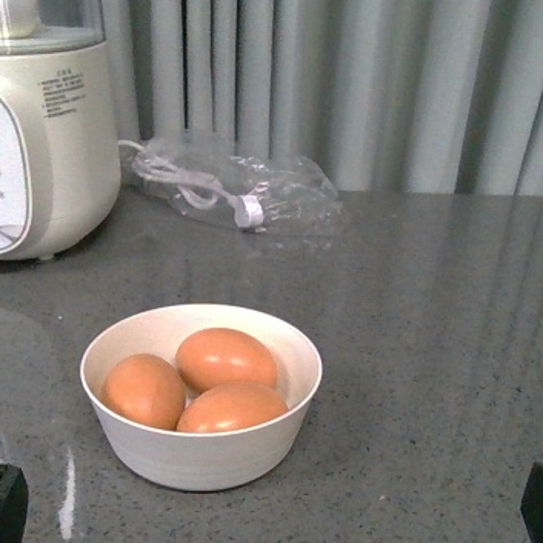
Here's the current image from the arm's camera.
Operator: How far across, left or right, is the round white bowl located at (179, 460) from the jaws? Tell me briefly.
Robot: 2.4 centimeters to the left or so.
Operator: How far forward until the jaws are level with the round white bowl located at (179, 460)? Answer in a sentence.
Robot: That'd be 13.3 centimeters.
Operator: How far are the tips of the gripper jaws from the egg located at (142, 386)? Tell me briefly.
Robot: roughly 19.8 centimeters
